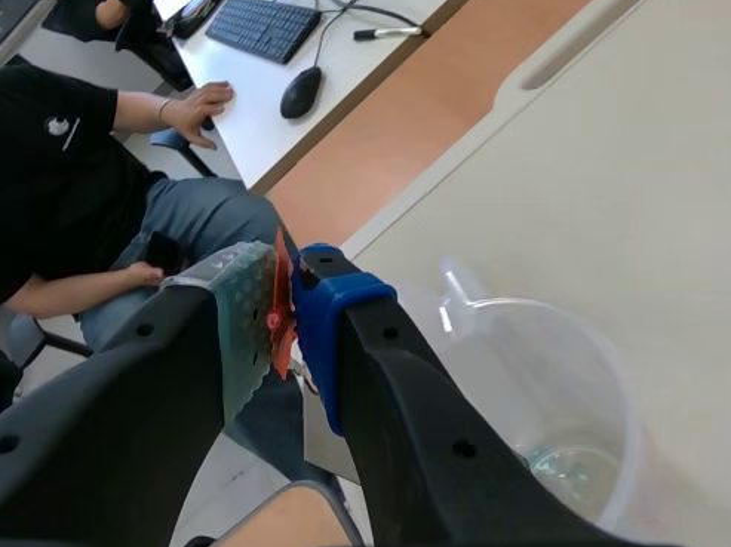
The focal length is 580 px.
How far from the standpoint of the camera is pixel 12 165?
1069 millimetres

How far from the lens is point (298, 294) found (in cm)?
12.1

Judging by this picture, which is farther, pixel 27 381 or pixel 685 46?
pixel 27 381

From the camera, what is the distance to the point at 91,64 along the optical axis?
9.561ft

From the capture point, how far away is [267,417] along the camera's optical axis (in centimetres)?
120.4

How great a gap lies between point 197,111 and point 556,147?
946mm

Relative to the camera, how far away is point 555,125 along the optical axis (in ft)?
1.098

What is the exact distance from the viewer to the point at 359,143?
797mm

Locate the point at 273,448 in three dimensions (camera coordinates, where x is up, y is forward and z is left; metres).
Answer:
(-0.366, 1.223, 0.194)

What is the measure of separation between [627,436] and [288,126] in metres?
0.771

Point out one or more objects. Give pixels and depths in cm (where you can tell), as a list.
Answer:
- orange handle (282, 307): 12.8 cm
- clear beaker (570, 389)

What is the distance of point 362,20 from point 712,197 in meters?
0.777

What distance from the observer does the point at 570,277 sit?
0.947 feet

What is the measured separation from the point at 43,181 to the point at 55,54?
2.169 meters

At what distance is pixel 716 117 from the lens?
0.283 metres

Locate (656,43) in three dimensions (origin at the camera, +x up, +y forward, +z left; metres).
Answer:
(0.128, 0.322, -0.161)

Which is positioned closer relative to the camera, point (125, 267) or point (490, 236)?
point (490, 236)

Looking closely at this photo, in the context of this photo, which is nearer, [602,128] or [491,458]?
[491,458]
